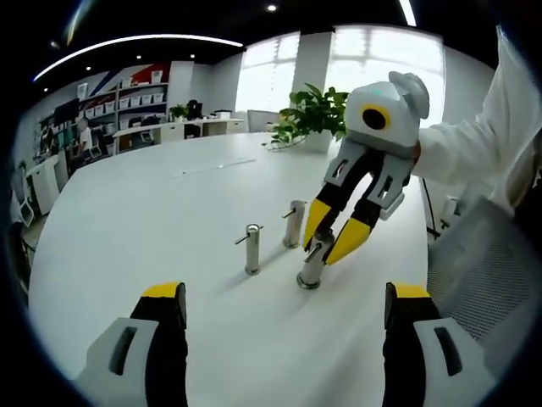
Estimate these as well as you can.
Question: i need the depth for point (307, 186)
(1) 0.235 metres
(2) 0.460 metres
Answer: 2

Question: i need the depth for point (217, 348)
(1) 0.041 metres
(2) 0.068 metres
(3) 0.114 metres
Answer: 3

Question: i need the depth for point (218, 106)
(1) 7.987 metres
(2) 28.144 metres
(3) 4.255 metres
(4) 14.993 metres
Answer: 3

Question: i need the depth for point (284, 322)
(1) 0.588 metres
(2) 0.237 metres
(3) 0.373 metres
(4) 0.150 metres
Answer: 4

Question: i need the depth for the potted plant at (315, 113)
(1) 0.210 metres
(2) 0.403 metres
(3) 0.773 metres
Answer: 3

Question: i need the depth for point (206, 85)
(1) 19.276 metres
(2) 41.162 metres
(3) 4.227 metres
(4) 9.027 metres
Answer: 3

